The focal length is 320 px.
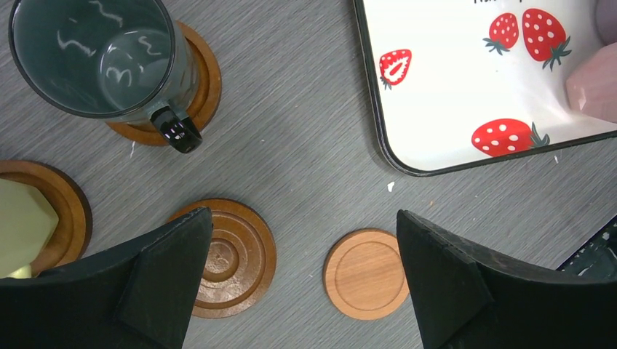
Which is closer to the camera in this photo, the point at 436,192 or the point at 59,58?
the point at 59,58

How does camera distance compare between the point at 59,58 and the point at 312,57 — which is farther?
the point at 312,57

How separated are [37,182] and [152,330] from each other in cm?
25.0

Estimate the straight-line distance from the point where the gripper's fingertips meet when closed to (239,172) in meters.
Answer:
0.15

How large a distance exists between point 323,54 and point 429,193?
6.74 inches

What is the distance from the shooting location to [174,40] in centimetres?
18.7

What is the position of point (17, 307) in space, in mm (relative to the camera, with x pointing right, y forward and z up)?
(-47, 50, -21)

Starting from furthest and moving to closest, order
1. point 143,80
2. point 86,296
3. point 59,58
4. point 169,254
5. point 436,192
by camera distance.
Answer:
point 436,192 → point 143,80 → point 59,58 → point 169,254 → point 86,296

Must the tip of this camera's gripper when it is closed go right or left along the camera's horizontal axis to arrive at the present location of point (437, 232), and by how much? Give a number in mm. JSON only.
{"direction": "right", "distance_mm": 47}

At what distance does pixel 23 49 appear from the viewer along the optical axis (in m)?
0.18

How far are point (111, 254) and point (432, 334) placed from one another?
0.344ft

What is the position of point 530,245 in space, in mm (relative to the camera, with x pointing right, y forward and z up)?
(238, 333, -74)

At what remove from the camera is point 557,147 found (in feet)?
1.04

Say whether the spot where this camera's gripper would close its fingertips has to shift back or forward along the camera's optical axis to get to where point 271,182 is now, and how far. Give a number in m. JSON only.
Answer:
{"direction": "forward", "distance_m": 0.145}

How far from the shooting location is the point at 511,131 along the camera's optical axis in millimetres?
318

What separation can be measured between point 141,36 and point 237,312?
25.3cm

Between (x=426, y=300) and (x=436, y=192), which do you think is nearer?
(x=426, y=300)

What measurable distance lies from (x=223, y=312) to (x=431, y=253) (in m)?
0.24

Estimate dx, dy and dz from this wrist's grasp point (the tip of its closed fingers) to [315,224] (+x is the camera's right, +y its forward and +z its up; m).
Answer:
(0.009, 0.153, -0.028)

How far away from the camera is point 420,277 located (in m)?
0.12

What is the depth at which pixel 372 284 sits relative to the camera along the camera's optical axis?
0.31m

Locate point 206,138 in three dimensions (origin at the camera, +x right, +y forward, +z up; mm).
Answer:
(-92, 285, 35)

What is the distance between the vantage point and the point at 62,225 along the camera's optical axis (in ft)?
0.87

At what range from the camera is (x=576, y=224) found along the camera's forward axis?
33.9 cm

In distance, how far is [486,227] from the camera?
32.5 cm

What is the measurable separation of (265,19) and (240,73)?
54 millimetres

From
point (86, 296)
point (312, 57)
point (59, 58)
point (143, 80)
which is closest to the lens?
point (86, 296)
